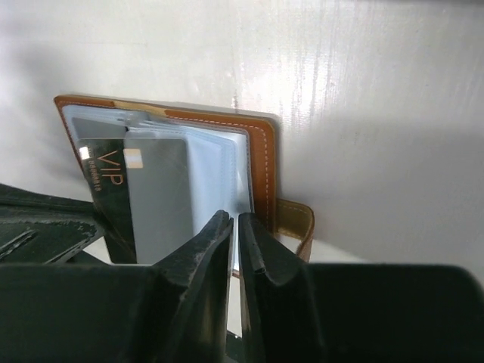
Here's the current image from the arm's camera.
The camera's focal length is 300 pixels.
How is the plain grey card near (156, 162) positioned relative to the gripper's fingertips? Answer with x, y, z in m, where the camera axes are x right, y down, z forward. (-0.040, -0.027, 0.003)
